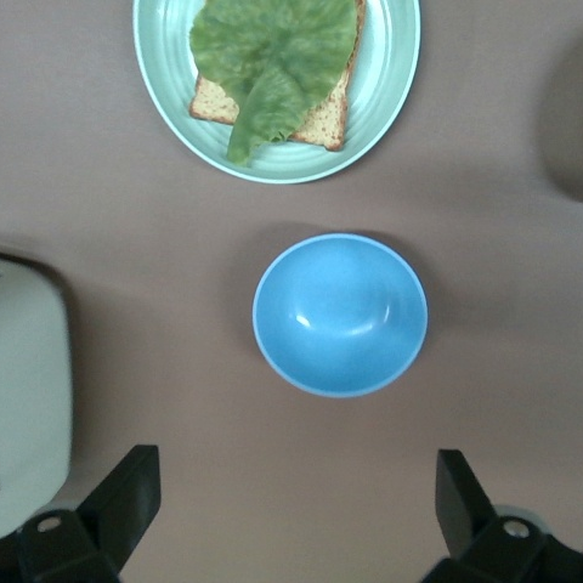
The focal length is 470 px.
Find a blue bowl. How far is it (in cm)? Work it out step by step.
Location: (339, 300)
Opposite edges: (253, 315), (426, 315)
Apparent size = 426 - 253 = 173 px
Physical size: about 13.5 cm
Depth = focal length * physical size / apparent size = 470 * 13.5 / 173 = 36.7 cm
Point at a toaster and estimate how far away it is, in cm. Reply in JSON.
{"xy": [4, 391], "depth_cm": 33.3}
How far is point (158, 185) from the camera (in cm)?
38.7
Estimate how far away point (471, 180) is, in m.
0.379
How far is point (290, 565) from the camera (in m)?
0.520
